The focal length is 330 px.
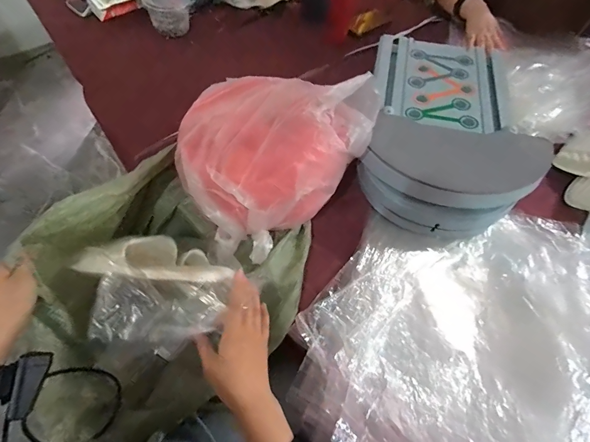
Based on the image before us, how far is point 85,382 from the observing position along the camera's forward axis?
1.559ft

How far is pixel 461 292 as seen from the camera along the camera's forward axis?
0.512 meters

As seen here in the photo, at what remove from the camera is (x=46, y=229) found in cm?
44.6

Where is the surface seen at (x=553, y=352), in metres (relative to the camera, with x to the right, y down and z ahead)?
(0.345, 0.175, 0.438)

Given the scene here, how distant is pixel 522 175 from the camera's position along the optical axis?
0.513 meters

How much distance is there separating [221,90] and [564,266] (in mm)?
635

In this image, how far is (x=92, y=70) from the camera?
0.791 metres

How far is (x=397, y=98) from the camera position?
68.4cm

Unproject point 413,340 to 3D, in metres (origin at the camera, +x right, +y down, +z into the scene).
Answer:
(0.164, 0.167, 0.456)

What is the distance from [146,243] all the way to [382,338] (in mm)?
374

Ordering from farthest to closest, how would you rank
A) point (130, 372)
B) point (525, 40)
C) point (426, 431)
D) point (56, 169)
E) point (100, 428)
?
point (56, 169) > point (525, 40) > point (130, 372) > point (100, 428) > point (426, 431)

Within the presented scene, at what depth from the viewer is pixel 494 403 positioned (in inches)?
16.28

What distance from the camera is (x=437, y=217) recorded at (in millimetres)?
547

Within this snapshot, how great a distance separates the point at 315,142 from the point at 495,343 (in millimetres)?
378

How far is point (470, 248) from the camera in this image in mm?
546

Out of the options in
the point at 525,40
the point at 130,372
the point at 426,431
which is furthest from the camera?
the point at 525,40

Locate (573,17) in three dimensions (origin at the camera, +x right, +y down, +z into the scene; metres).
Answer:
(0.710, -0.518, 0.837)

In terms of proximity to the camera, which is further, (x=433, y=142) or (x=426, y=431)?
(x=433, y=142)

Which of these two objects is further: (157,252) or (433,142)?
(433,142)

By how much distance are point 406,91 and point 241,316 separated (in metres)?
0.574

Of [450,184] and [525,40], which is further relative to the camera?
[525,40]

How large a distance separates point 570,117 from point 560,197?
17.7 centimetres

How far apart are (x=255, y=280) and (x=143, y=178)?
0.850ft
